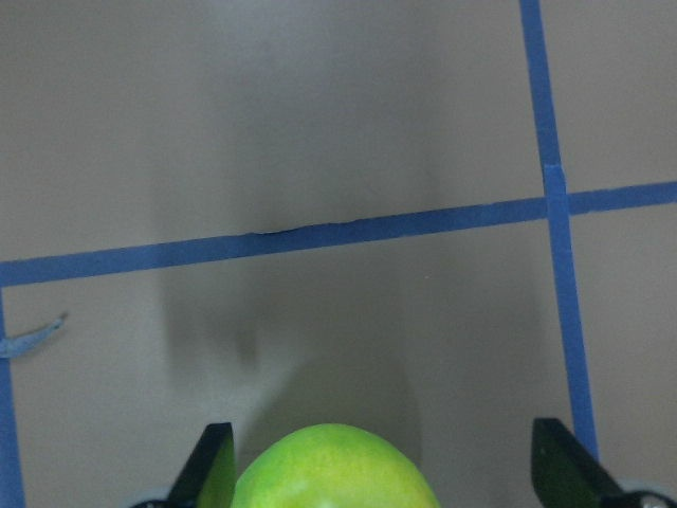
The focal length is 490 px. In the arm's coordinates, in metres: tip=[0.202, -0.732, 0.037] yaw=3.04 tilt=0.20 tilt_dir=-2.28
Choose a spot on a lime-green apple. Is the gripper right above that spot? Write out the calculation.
Lime-green apple: pixel (328, 465)
Spot straight below the gripper: (359, 398)
Error right in the picture: about -0.017 m
Error up in the picture: about -0.007 m
Picture right, in the arm's axes = (cos(yaw), sin(yaw)) = (cos(3.04), sin(3.04)) = (-0.995, 0.101)
Picture up, in the arm's axes = (-sin(yaw), cos(yaw)) = (-0.101, -0.995)
Move = error right * picture right + error up * picture up = -0.017 * (-0.995, 0.101) + (-0.007) * (-0.101, -0.995) = (0.018, 0.005) m
Goal = tip + move = (0.202, -0.732) + (0.018, 0.005) = (0.220, -0.727) m
Length of the move = sqrt(0.018^2 + 0.005^2) = 0.019 m
Lined up (within 0.02 m)? 0.019 < 0.02, so yes
